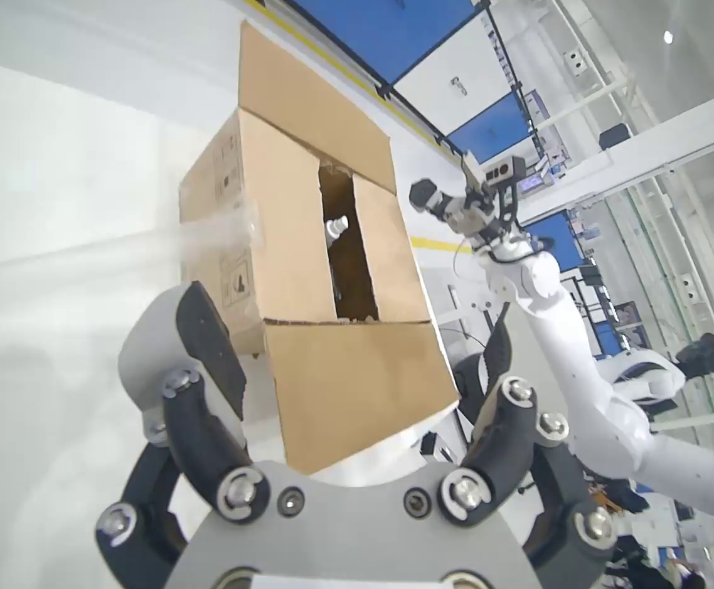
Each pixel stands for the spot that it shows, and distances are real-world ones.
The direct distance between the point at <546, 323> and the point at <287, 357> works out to 424 mm.
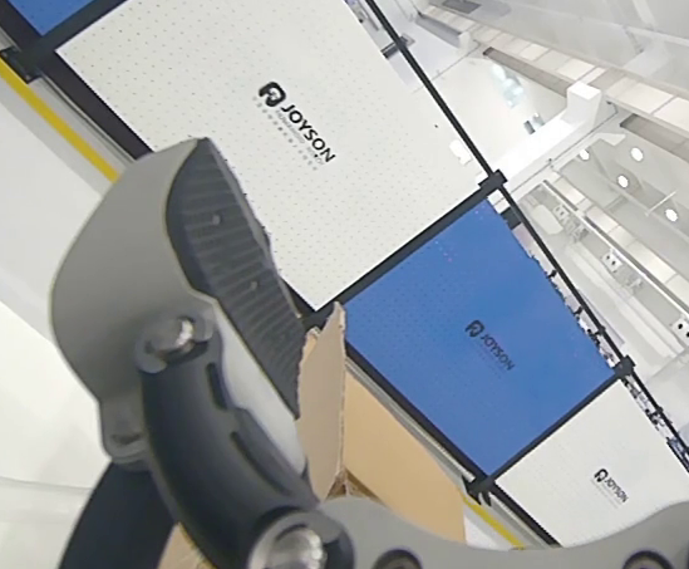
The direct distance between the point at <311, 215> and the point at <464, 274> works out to 798 mm.
